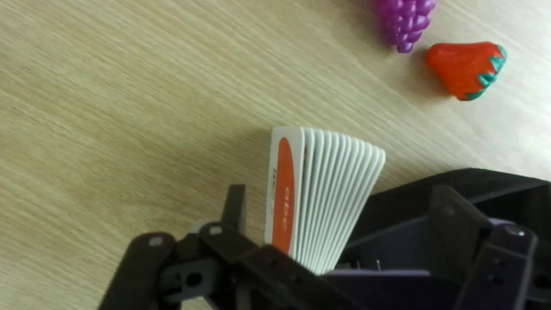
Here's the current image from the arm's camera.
How far off is pixel (231,63) from whoever took this picture? Pixel (231,63) sits about 25.1 cm away.
Answer this for the image: pixel (322,289) closer to the camera than pixel (513,35)? True or false? True.
Please compare pixel (121,293) and pixel (68,144) and say which is nearer to the camera. Pixel (121,293), by the look of it.
What's the camera's distance to pixel (233,269)? Depth: 9.6 cm.
